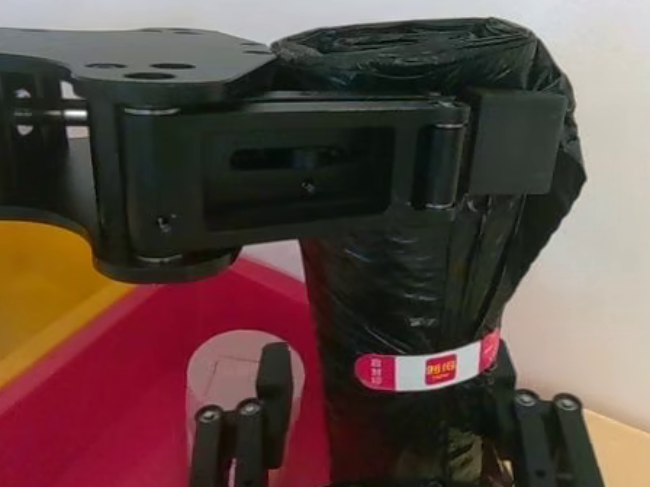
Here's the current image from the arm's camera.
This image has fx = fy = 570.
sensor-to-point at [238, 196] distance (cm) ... 9.0
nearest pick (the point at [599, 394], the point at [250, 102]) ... point at [250, 102]
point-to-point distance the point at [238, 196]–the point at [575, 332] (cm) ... 23.7
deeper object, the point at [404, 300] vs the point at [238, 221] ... point at [404, 300]
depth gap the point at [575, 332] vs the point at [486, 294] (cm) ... 14.9
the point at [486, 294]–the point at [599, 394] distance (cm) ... 20.0
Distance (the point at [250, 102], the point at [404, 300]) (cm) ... 5.6
